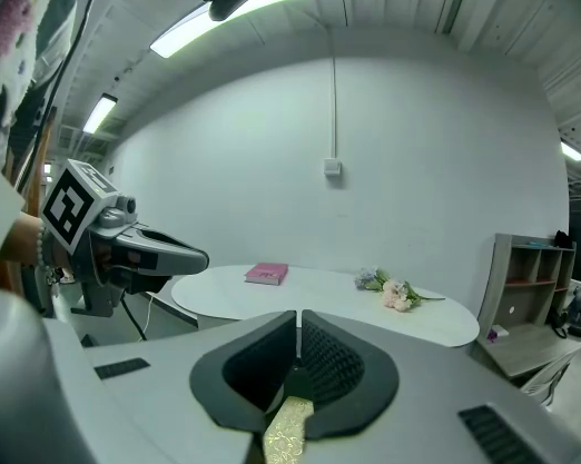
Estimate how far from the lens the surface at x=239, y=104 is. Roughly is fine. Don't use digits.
one thousand forty-six millimetres

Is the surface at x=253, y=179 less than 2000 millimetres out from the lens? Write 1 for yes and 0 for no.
1

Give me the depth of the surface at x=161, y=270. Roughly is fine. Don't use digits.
one hundred forty-eight millimetres

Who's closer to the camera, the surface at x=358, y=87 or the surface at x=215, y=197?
the surface at x=358, y=87

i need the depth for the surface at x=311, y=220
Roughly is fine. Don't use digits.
nine hundred eighteen millimetres

